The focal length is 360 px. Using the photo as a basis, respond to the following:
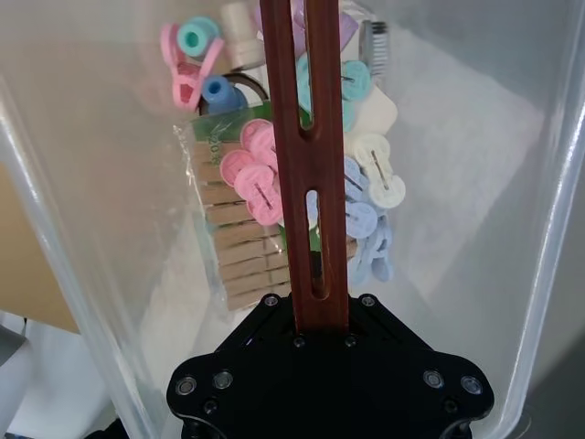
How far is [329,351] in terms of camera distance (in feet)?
0.389

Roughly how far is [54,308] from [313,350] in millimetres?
469

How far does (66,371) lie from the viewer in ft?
2.245

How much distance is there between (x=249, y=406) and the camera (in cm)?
10.1

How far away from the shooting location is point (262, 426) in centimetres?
9.5

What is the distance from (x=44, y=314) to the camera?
46.2 centimetres

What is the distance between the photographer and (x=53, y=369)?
0.671 meters

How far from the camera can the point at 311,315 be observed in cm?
12.7

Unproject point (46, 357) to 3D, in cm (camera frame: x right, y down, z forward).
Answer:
(-44.8, 25.1, 65.0)

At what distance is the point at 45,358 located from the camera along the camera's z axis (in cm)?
65.2

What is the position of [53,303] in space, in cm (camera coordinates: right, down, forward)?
(-30.5, 10.7, 45.7)

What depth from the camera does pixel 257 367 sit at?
0.113 metres

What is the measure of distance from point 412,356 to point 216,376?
63mm

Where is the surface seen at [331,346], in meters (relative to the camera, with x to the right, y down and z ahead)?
(0.014, 0.042, 0.121)
